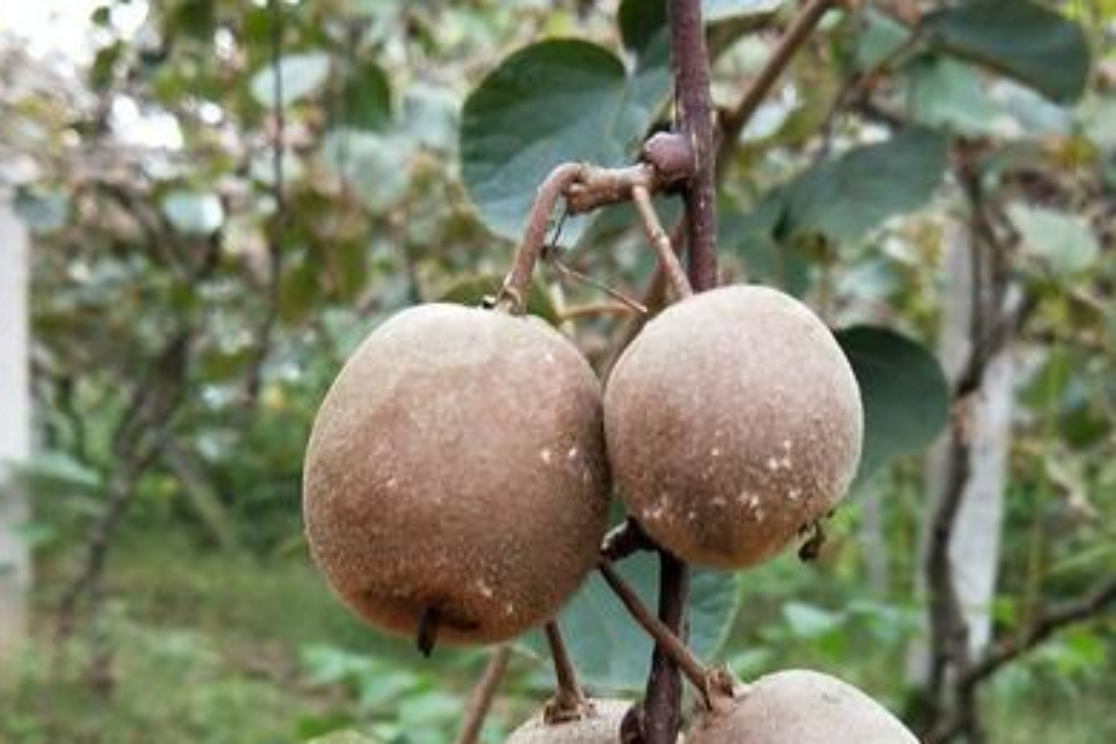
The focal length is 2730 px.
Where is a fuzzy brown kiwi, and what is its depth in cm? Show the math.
Position in the image: (459, 476)
Edges: (427, 645), (487, 313)
Apparent span = sqrt((487 - 427)^2 + (645 - 313)^2) = 337 px
Physical span ≈ 5.5 cm
Depth = focal length * physical span / apparent span = 2730 * 5.5 / 337 = 44.6 cm
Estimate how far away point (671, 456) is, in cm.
43.5
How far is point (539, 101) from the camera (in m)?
0.623
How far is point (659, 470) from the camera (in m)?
0.436
